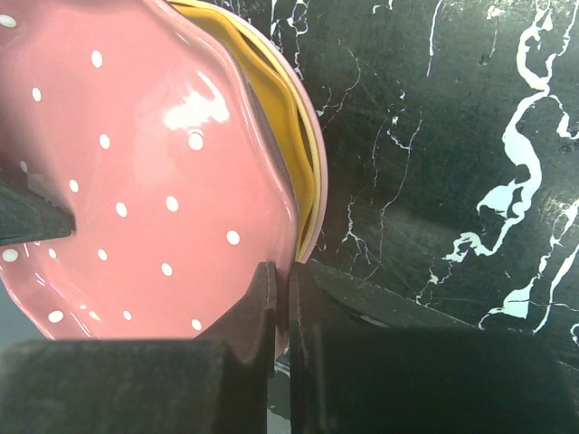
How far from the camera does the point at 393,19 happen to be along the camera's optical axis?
20.2cm

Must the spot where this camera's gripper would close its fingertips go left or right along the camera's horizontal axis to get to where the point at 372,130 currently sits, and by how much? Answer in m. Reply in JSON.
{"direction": "right", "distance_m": 0.049}

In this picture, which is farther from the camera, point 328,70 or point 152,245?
point 328,70

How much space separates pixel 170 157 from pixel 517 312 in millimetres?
203

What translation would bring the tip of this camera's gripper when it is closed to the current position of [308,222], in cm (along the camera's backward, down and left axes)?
(-7.4, -1.7, -1.2)

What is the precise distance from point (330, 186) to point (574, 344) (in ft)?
0.531

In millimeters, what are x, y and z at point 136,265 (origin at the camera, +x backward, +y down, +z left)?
(-186, 23, 73)

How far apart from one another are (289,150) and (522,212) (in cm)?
12.6

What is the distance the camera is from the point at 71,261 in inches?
8.15

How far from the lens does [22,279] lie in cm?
21.7

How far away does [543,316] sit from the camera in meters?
0.214

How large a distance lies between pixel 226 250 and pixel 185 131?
0.049m

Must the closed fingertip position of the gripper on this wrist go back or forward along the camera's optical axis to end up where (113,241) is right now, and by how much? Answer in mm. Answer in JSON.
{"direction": "forward", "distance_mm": 38}

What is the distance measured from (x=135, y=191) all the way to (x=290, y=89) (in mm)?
91

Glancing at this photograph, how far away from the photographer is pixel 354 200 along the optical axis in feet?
0.794

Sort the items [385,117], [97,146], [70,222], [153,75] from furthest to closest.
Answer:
1. [385,117]
2. [70,222]
3. [97,146]
4. [153,75]

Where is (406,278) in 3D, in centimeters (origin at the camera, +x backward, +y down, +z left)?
(-24.3, 3.9, -7.3)

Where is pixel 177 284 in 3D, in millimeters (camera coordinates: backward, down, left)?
(-177, 30, 50)

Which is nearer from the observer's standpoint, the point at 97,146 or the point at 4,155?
the point at 97,146

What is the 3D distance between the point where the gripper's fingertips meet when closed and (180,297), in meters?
0.059

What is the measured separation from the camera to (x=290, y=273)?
13.1 cm

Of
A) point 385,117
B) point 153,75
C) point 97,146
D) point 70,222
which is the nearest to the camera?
point 153,75

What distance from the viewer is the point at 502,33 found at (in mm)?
183

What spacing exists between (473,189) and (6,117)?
24.0 centimetres

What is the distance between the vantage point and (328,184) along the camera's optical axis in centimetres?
24.6

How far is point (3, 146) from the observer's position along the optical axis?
0.650 feet
